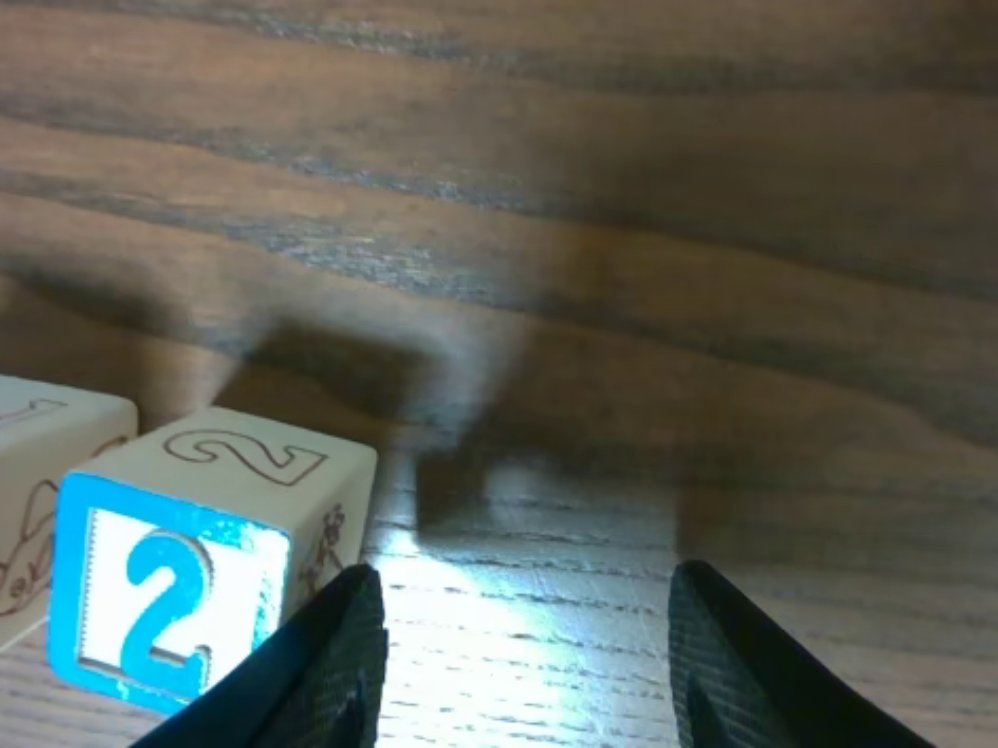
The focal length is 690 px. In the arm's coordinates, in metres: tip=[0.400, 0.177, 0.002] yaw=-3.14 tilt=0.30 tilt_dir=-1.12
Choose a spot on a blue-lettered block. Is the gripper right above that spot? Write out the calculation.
Blue-lettered block: pixel (212, 516)
Spot straight below the gripper: (527, 576)
Offset right in the image ≈ -0.034 m
Offset up in the image ≈ 0.019 m
Image right, in the arm's axes = (cos(yaw), sin(yaw)) = (cos(-3.14), sin(-3.14)) = (-1.000, -0.002)
Image up, in the arm's axes = (-sin(yaw), cos(yaw)) = (0.002, -1.000)
Move = offset right × image right + offset up × image up = -0.034 × (-1.000, -0.002) + 0.019 × (0.002, -1.000) = (0.034, -0.019) m
New position = tip + move = (0.400, 0.177) + (0.034, -0.019) = (0.434, 0.158) m
Length of the move = √(0.034² + (-0.019)²) = 0.039 m
Lined up (within 0.02 m)? 0.039 ≥ 0.02, so no
